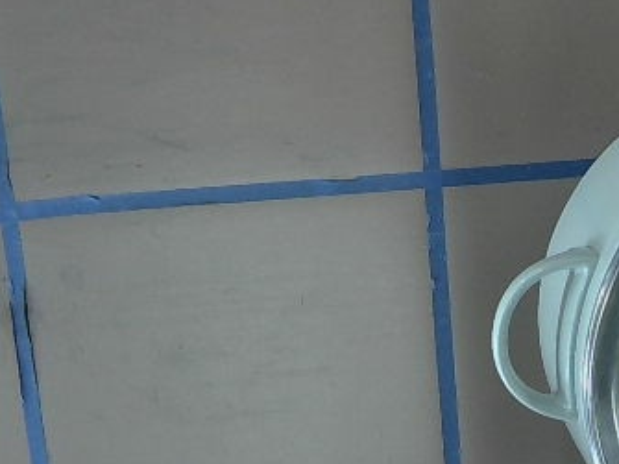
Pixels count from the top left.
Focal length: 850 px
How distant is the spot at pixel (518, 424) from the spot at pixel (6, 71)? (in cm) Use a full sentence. The spot at pixel (6, 71) and the spot at pixel (518, 424) sit about 34.9 centimetres from each other.
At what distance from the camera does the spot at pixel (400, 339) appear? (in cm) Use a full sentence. The spot at pixel (400, 339) has a depth from the camera of 48.9 centimetres.
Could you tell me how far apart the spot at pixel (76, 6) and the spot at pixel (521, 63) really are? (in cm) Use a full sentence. The estimated distance from the spot at pixel (521, 63) to the spot at pixel (76, 6) is 24.5 centimetres.
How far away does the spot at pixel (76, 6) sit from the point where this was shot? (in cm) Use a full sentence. The spot at pixel (76, 6) lies at roughly 48.1 centimetres from the camera.
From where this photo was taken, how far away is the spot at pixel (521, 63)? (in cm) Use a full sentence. From where the picture was taken, the spot at pixel (521, 63) is about 45.2 centimetres away.
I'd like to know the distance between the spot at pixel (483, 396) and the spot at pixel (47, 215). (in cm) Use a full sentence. In the real scene, the spot at pixel (483, 396) and the spot at pixel (47, 215) are separated by 26.8 centimetres, point to point.
